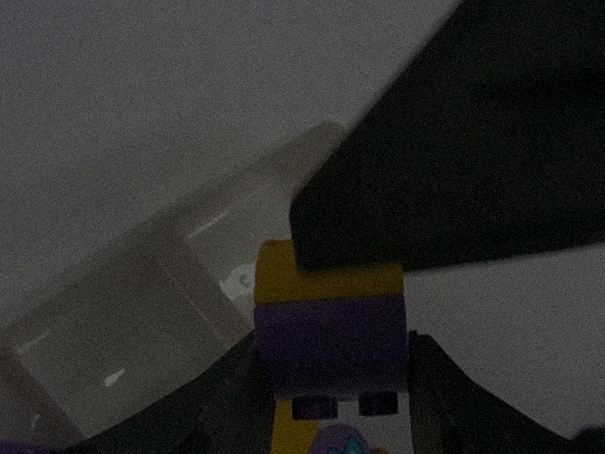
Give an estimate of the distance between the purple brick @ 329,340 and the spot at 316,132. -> 23.5 centimeters
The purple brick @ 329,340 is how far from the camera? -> 12.1 centimeters
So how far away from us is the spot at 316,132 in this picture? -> 34.2 centimeters
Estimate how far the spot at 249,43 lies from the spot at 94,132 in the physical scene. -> 12.8 centimeters
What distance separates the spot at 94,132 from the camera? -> 33.4 centimeters
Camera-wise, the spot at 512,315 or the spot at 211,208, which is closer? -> the spot at 211,208
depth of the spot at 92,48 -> 35.2 centimeters
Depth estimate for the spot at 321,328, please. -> 12.0 centimeters
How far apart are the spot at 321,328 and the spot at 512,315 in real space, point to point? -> 35.7 centimeters
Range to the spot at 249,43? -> 40.7 centimeters
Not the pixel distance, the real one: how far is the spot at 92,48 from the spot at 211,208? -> 11.2 centimeters
